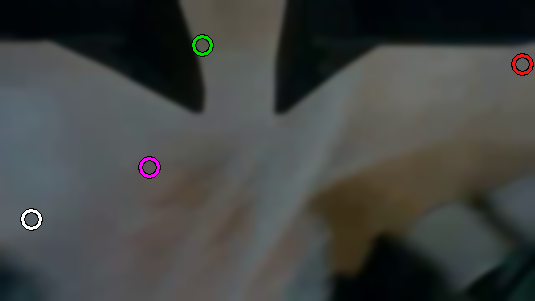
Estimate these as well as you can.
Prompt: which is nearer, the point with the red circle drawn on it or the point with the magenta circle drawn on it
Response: The point with the magenta circle drawn on it.

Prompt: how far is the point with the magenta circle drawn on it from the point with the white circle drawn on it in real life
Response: 94 mm.

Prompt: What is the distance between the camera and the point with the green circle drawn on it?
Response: 156 mm.

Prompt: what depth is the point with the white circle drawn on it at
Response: 194 mm.

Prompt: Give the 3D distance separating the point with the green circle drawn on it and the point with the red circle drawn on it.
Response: 262 mm.

